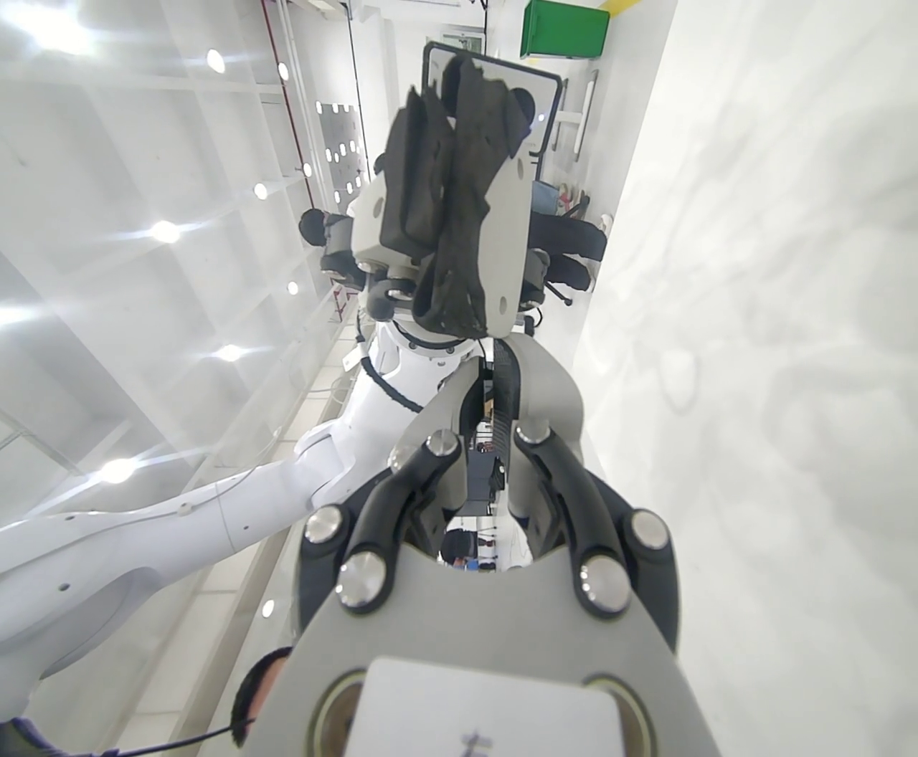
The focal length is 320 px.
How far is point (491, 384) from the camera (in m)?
0.116
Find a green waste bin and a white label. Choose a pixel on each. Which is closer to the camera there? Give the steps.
Green waste bin: at (562, 30), depth ≈ 180.5 cm
White label: at (416, 708), depth ≈ 4.7 cm
Compare the depths: 4.7 < 180.5
Closer: white label
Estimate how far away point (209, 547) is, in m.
0.360
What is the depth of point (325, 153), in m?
5.497
